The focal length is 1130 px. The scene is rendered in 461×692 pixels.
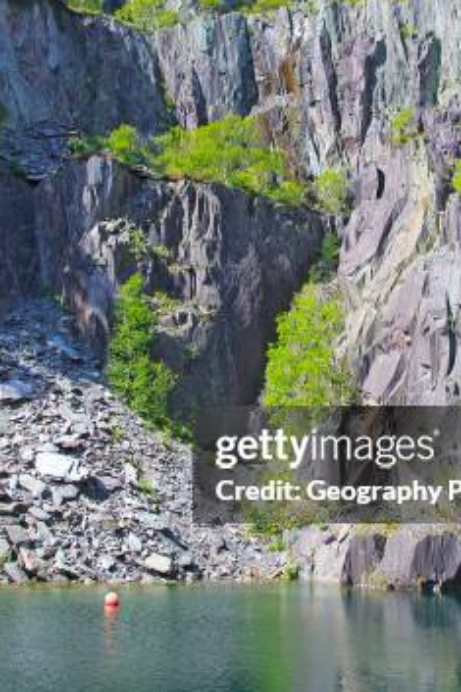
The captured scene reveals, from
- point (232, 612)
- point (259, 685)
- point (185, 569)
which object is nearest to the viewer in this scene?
point (259, 685)

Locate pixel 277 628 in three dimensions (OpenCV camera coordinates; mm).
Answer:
(1874, 11085, 45529)

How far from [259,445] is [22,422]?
58.7 feet

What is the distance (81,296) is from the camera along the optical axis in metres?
80.5

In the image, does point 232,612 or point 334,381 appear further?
point 334,381

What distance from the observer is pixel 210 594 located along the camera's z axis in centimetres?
5563

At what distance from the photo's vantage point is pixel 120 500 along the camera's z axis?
64.3m

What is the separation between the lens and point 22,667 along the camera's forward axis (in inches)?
1401

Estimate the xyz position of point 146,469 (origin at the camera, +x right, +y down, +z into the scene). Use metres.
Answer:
(-5.00, 7.34, 68.70)

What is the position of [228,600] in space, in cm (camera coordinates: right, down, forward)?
(-6, 1172, 5335)

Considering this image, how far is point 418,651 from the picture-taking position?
4171 cm

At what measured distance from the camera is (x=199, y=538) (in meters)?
65.5

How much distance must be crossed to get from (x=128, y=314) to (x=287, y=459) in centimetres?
1496

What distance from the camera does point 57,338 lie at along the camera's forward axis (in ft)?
256

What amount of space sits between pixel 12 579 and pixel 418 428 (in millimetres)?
28750

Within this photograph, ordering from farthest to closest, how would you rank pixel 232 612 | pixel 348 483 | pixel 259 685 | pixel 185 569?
pixel 348 483 > pixel 185 569 > pixel 232 612 > pixel 259 685

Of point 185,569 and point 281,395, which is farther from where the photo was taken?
point 281,395

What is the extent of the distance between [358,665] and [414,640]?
6661mm

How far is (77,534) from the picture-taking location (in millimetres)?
60743

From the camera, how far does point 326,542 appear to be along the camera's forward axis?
216ft

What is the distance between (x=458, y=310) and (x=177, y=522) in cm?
2367

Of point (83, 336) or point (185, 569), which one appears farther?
point (83, 336)

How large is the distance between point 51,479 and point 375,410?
22.8 metres
